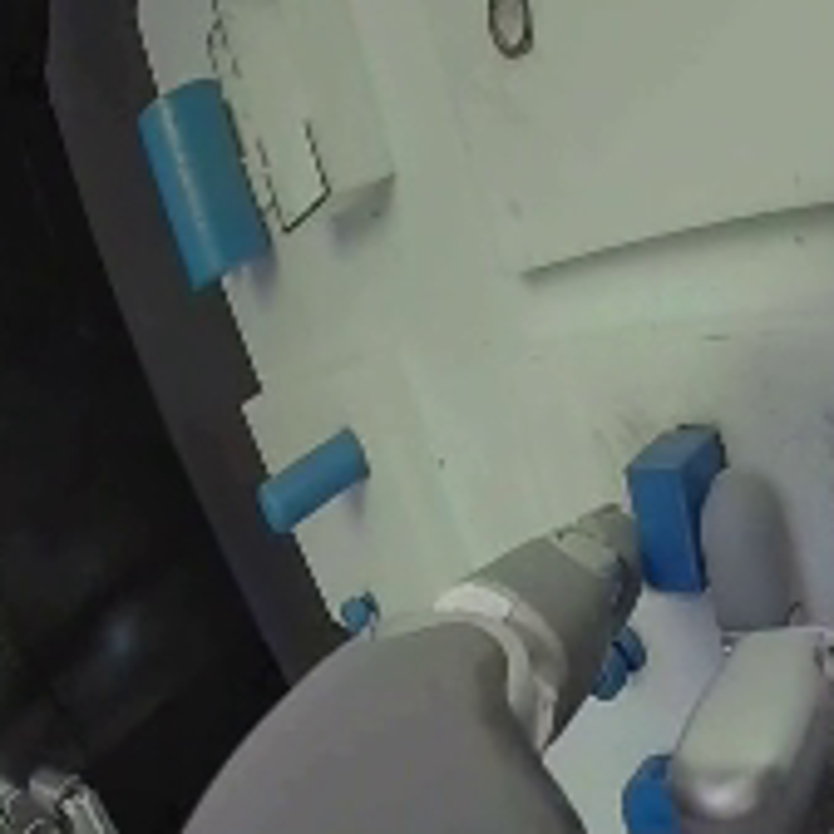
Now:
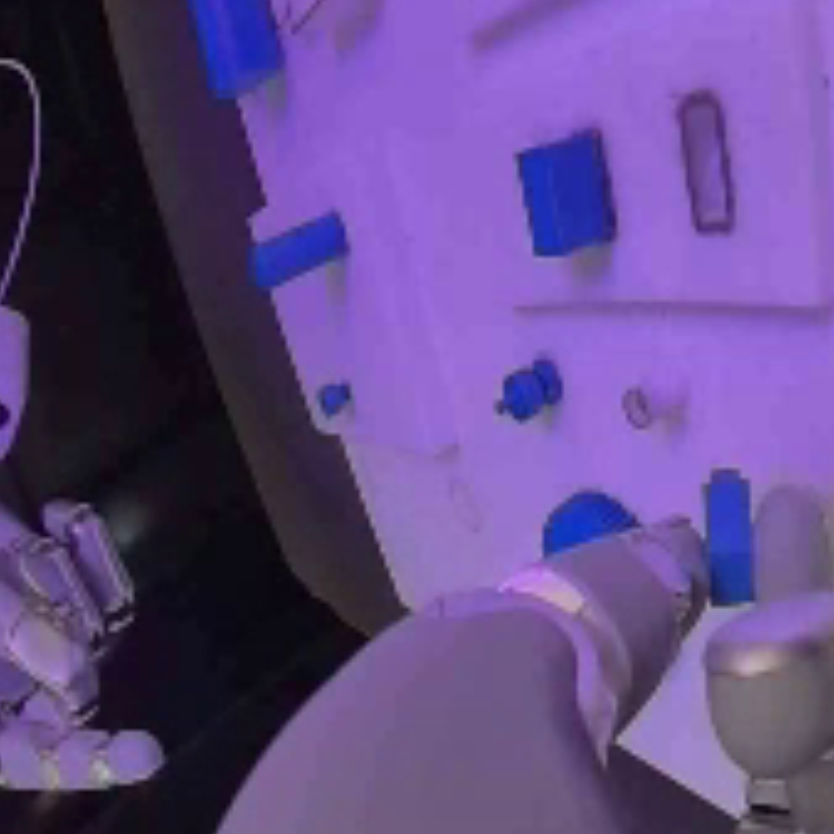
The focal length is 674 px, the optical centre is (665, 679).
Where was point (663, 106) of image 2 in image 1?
[817, 427]
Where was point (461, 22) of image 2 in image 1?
[513, 253]
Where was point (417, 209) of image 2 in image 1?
[451, 439]
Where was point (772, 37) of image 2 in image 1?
out of view
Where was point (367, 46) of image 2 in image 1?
[376, 244]
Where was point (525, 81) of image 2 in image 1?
[609, 345]
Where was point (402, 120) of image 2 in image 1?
[427, 338]
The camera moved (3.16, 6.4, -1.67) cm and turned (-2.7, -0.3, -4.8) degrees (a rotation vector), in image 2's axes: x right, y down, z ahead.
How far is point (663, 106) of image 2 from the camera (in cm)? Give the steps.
Same point in image 1: (817, 427)
Lens distortion: too large to triangulate
Depth ≈ 13.1 cm
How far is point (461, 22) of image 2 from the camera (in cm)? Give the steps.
Same point in image 1: (513, 253)
Lens distortion: too large to triangulate
Depth ≈ 15.2 cm
